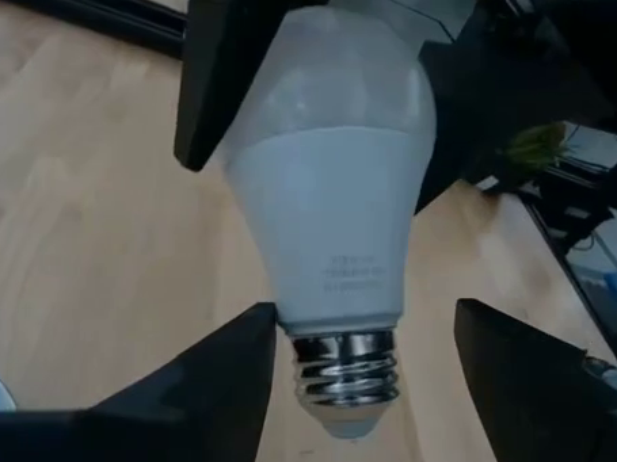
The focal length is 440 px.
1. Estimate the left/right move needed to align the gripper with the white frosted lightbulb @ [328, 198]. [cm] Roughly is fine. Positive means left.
1
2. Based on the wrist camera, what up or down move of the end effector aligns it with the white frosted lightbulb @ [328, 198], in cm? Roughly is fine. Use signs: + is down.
-3
